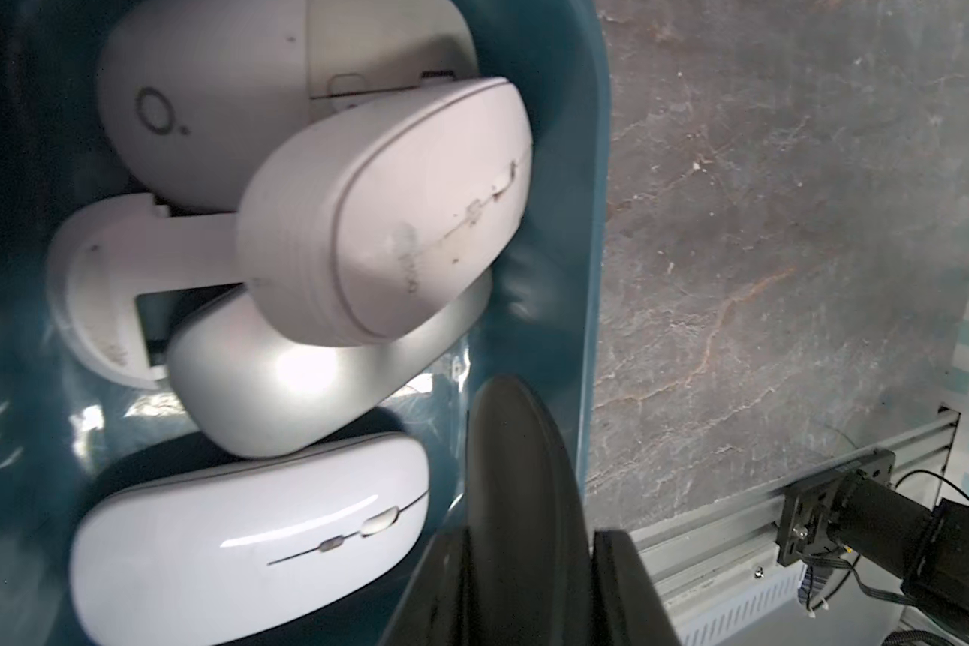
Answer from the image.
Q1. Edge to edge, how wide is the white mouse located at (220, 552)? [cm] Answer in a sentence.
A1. I'd put it at 5.6 cm.

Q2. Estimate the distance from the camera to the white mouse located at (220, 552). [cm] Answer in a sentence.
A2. The camera is 15.6 cm from the white mouse located at (220, 552).

